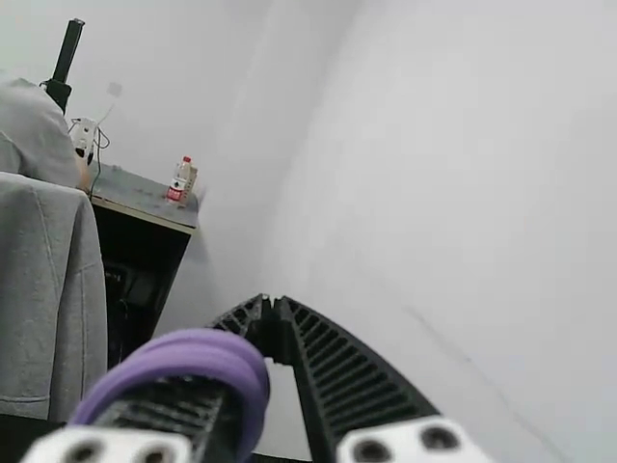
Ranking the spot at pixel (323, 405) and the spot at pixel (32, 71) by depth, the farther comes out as the spot at pixel (32, 71).
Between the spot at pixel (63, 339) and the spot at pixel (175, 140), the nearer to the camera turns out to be the spot at pixel (63, 339).
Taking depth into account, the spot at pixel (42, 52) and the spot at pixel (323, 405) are 2.23 metres apart.
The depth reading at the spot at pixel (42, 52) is 1.83 metres.
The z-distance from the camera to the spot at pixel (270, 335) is 0.13 metres.
